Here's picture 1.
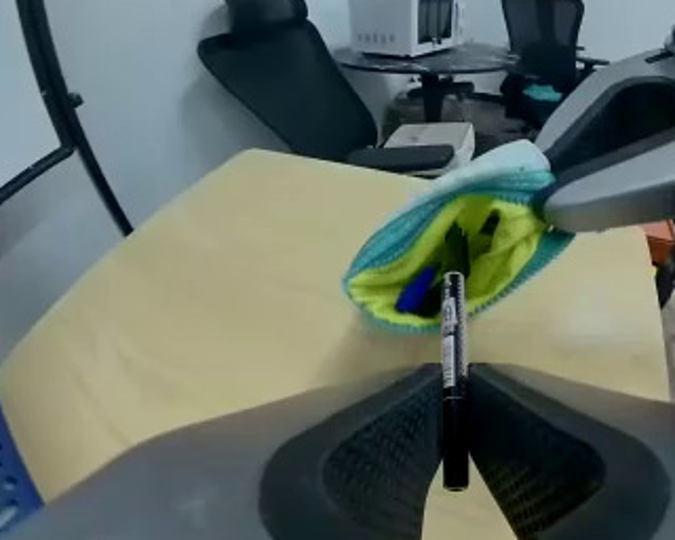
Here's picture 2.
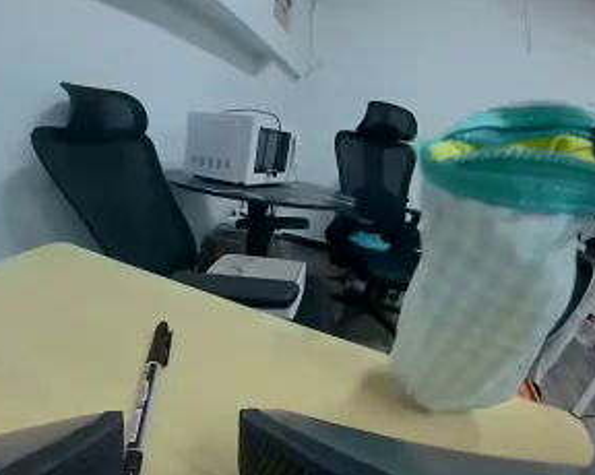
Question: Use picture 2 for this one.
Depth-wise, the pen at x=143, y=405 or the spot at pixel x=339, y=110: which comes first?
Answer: the pen at x=143, y=405

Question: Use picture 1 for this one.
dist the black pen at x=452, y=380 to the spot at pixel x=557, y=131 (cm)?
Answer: 12.6 centimeters

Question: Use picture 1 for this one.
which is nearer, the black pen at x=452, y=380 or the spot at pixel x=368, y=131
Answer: the black pen at x=452, y=380

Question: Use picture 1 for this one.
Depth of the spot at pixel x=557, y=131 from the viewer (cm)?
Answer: 11.9 centimeters

